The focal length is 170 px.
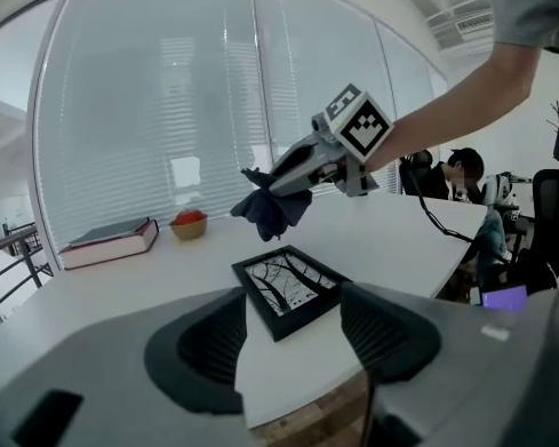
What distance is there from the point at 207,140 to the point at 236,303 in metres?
0.704

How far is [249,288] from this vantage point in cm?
22.3

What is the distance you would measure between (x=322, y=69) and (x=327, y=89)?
0.427 ft

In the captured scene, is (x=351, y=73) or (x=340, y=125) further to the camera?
(x=351, y=73)

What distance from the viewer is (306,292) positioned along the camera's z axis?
209mm

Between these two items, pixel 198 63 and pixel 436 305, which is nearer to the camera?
pixel 436 305

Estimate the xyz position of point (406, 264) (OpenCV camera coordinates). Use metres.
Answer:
(0.191, 0.067, 0.224)

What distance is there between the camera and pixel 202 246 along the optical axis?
0.410 meters

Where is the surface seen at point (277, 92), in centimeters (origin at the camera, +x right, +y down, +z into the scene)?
(-1.6, -61.3, 67.1)

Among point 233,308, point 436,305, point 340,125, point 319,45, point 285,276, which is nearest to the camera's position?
point 436,305

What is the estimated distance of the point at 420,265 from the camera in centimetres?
21.1

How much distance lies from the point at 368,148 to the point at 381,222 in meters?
0.264

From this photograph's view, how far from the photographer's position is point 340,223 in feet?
1.418

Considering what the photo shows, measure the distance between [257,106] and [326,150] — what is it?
626mm

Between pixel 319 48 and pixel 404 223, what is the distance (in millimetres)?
1054

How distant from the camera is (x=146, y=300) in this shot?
0.744 feet

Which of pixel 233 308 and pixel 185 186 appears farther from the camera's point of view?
pixel 185 186

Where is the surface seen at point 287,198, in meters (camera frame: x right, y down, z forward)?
(0.013, -0.040, 0.268)

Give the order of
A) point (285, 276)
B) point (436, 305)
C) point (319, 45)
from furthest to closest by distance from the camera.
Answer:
point (319, 45) > point (285, 276) > point (436, 305)

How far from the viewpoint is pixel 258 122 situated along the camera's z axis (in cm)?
68.0

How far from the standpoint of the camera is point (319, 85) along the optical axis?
746mm

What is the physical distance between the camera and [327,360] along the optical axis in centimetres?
12.7

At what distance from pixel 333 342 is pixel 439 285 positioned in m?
0.159
